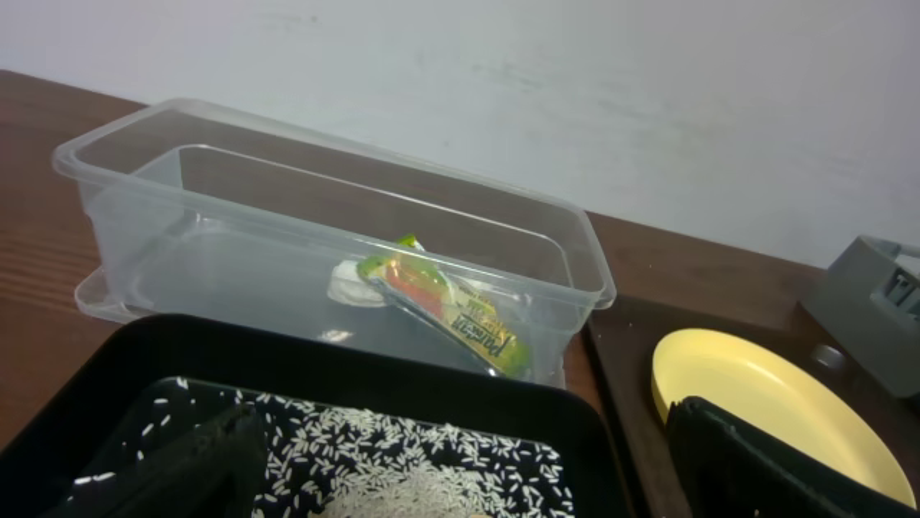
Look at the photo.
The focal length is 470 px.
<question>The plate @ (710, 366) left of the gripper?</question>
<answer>no</answer>
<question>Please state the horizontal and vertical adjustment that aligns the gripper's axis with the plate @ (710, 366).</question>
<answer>You'd move 216mm to the right and 189mm down.</answer>
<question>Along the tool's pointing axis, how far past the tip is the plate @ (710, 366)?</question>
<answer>Still 252mm.</answer>
